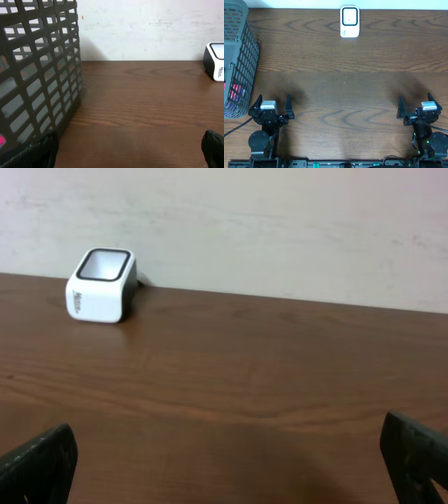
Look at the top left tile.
[INFO] left/right shift for the scanner at (223, 61): right 27 cm
[INFO] approach-axis distance from fingertips to the scanner at (223, 61): 35 cm
